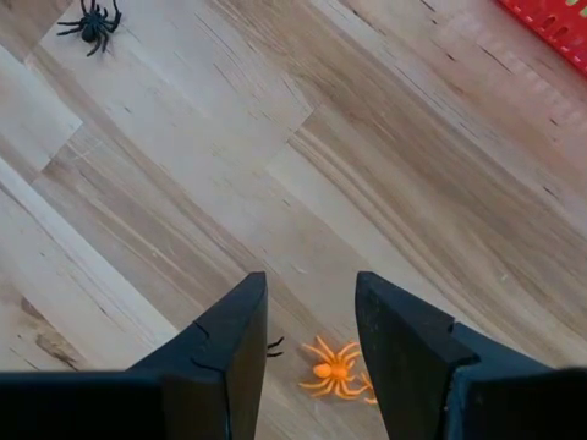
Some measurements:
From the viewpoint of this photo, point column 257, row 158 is 7.8 in away.
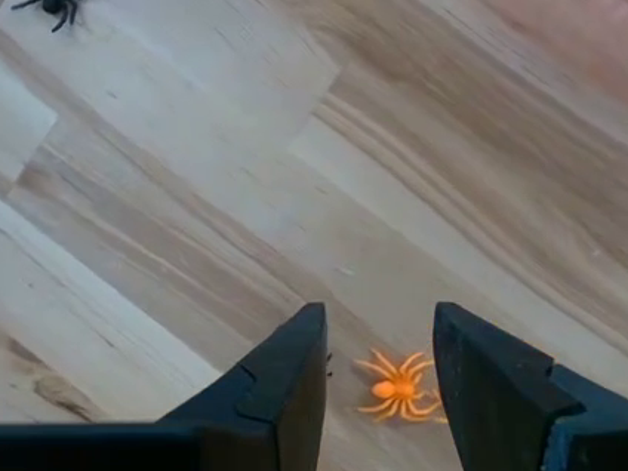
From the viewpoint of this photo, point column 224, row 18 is 7.8 in away.
